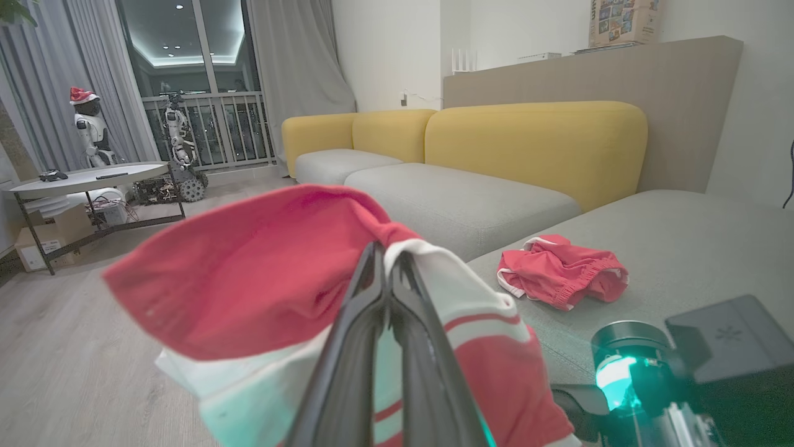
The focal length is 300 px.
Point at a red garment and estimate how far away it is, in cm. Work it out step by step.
Location: (561, 272)
Opposite edges: (554, 306), (571, 244)
Size in pixels = √((571 - 554)² + (306 - 244)²) = 64 px
Real size ≈ 11.4 cm
Depth = focal length × real size / size in pixels = 300 × 11.4 / 64 = 53.4 cm
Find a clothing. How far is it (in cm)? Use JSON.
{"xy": [236, 295], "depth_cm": 11.5}
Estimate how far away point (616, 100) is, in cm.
121.9
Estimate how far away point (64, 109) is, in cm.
247.1
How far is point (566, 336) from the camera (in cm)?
47.0
